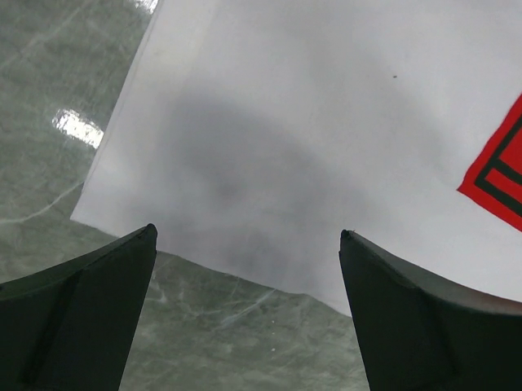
Query: Please report the distance between the lens and the logo.
(A) 0.136 m
(B) 0.230 m
(C) 0.081 m
Result: (B)
Query: Is the gripper going to be short of the white cloth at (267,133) even after moving 0.04 m in the direction it points?
(A) No
(B) Yes
Result: (B)
Query: Give the horizontal offset in the image from the fingertips to the white cloth.
Result: 0.009 m to the right
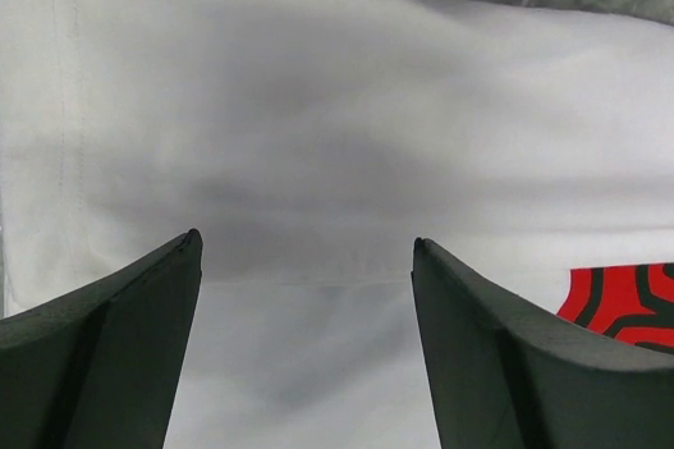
Query: Please report the distance between the lens and the white cloth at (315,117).
(A) 0.285 m
(B) 0.447 m
(C) 0.182 m
Result: (C)
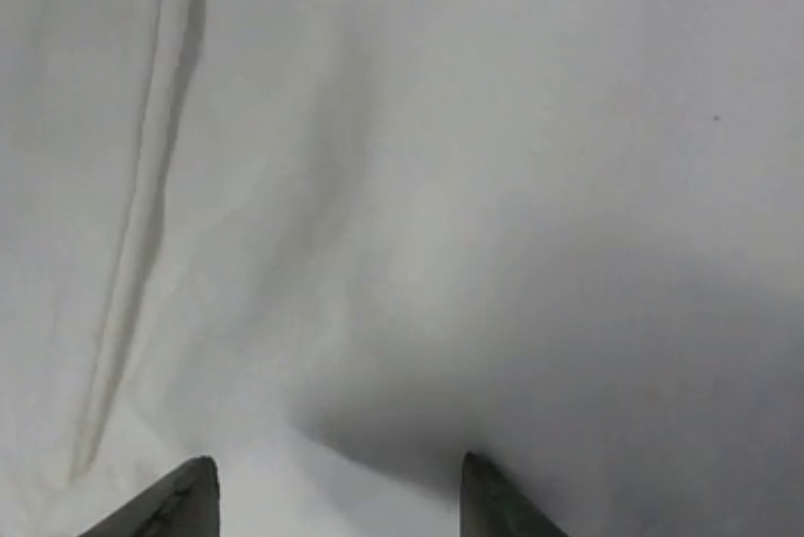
Query: Please report the distance between the lens and the white cloth at (630,164).
(A) 0.062 m
(B) 0.108 m
(C) 0.329 m
(D) 0.188 m
Result: (B)
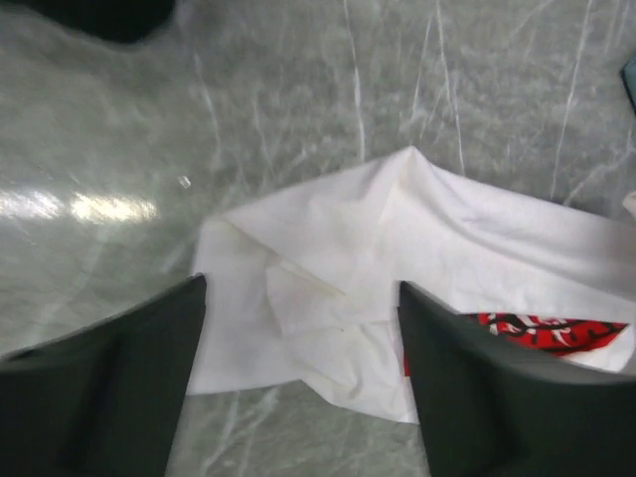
Query: Please report the distance between the lens and the white cloth at (303,263).
(A) 0.144 m
(B) 0.315 m
Result: (B)
